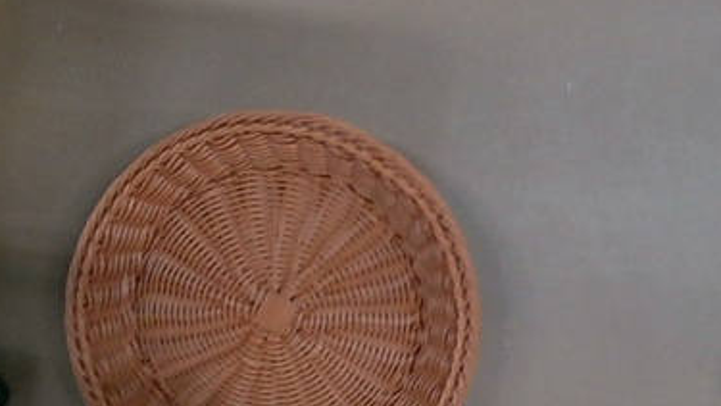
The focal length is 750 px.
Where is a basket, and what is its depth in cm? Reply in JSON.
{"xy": [272, 322], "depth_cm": 56.0}
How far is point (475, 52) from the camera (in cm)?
54.4
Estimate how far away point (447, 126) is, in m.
0.551
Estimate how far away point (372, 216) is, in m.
0.546
